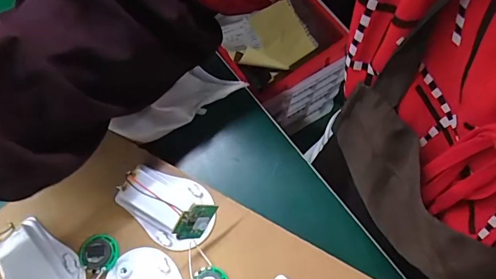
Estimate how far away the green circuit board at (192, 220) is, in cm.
28.0
